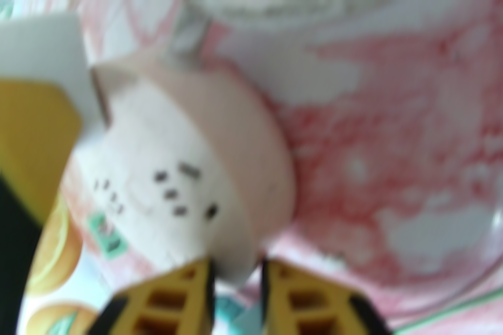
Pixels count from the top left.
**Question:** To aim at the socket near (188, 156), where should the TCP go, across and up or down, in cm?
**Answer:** 1.5 to the left and 4.6 up

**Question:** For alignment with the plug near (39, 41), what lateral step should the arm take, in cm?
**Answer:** 6.3 to the left

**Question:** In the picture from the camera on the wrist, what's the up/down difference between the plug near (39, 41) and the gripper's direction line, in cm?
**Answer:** 7.9 up

